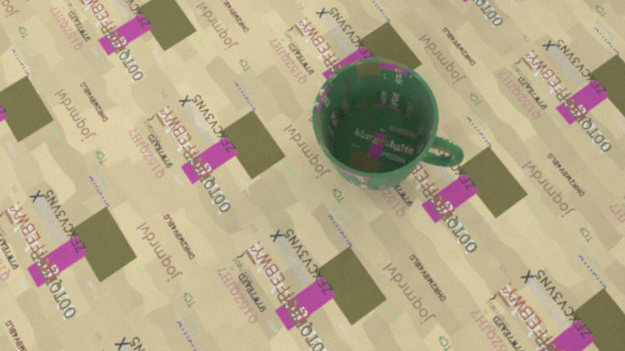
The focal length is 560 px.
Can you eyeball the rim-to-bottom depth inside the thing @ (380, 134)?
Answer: 75 millimeters
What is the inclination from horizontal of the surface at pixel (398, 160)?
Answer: 0°
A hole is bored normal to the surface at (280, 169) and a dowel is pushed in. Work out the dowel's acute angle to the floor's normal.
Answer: 0°
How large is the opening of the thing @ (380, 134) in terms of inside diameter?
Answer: 89 millimeters
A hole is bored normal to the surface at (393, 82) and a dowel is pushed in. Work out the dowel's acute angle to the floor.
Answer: 5°
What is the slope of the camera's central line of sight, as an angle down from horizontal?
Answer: 75°
